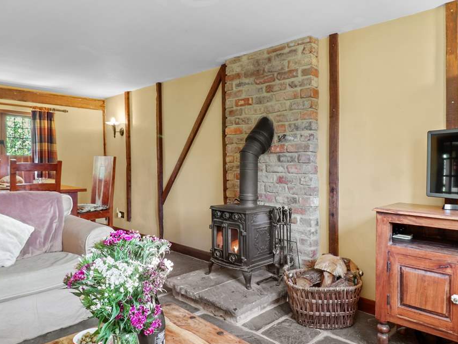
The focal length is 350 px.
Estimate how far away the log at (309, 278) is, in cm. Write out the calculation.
Opposite edges: (295, 278), (323, 277)
Actual span ≈ 21.4 cm
Apparent span = sqrt((323 - 295)^2 + (278 - 277)^2) = 28 px
Distance from the camera = focal length * actual span / apparent span = 350 * 21.4 / 28 = 267.5 cm
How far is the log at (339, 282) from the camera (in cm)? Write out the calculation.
Opposite edges: (327, 286), (352, 282)
Actual span ≈ 18.2 cm
Apparent span = sqrt((352 - 327)^2 + (286 - 282)^2) = 25 px
Distance from the camera = focal length * actual span / apparent span = 350 * 18.2 / 25 = 254.8 cm
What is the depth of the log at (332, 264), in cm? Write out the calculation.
Opposite edges: (316, 259), (347, 271)
Actual span ≈ 25.0 cm
Apparent span = sqrt((347 - 316)^2 + (271 - 259)^2) = 33 px
Distance from the camera = focal length * actual span / apparent span = 350 * 25.0 / 33 = 265.2 cm
